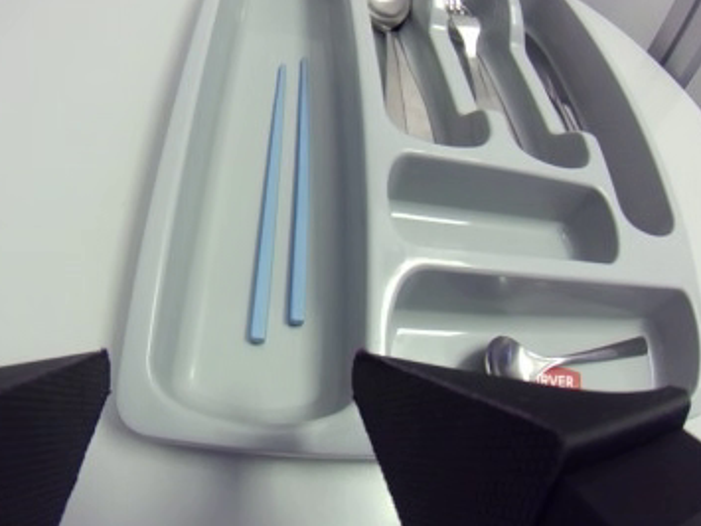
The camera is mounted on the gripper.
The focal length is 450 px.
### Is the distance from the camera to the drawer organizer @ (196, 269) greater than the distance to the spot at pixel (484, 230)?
nope

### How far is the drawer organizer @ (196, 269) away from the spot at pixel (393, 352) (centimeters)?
9.2 centimeters

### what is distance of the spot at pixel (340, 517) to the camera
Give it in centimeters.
15.6 centimeters

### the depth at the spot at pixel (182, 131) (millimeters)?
169 millimeters

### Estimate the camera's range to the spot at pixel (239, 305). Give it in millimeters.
185 millimeters

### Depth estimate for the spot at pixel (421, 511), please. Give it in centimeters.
7.8 centimeters

